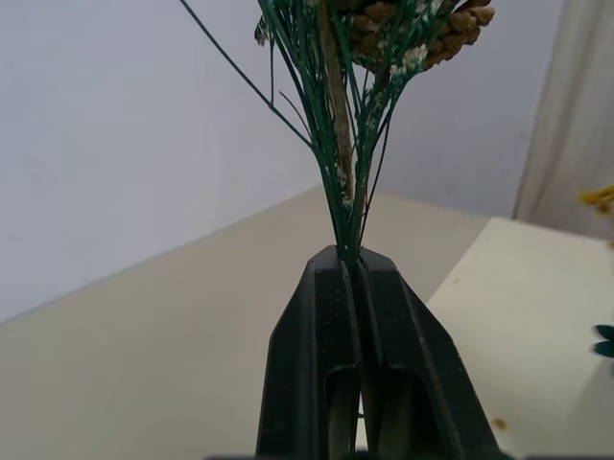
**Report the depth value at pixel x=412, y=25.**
approx. 8.7 cm

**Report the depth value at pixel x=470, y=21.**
approx. 9.2 cm

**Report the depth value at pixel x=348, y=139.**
approx. 9.2 cm

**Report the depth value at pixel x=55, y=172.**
approx. 39.6 cm

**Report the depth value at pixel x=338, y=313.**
approx. 6.9 cm

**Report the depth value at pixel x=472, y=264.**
approx. 55.9 cm

